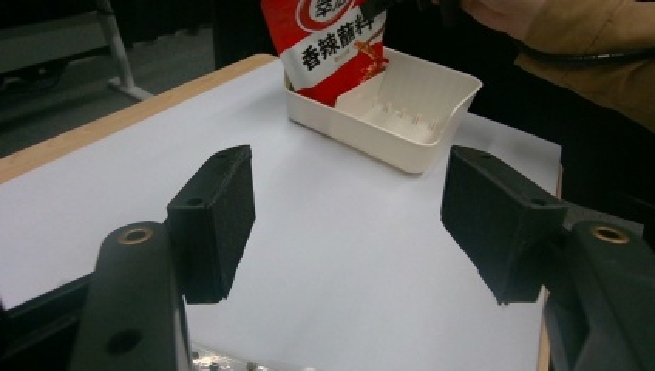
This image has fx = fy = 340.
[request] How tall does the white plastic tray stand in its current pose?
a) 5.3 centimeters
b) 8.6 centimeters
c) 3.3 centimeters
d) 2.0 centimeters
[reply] b
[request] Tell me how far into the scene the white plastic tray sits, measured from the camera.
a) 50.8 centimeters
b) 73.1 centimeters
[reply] a
